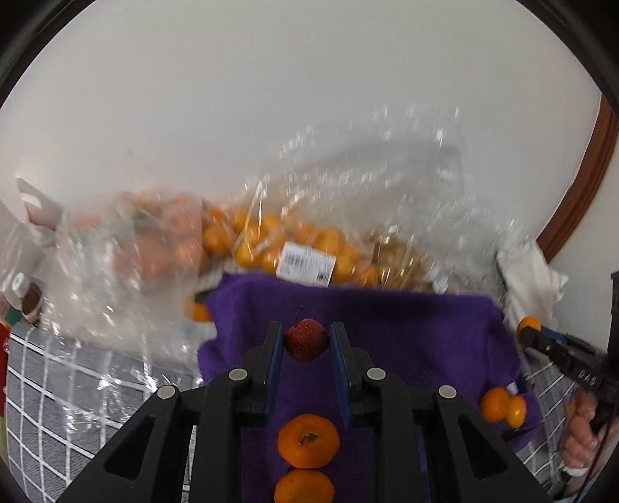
**Suppose a sheet of paper hides the photo's right half. Would most of the purple towel seen at 433,341 be hidden?**
yes

**To set a cup down right next to the purple towel seen at 433,341, which side of the image should it go on, right or left?**
right

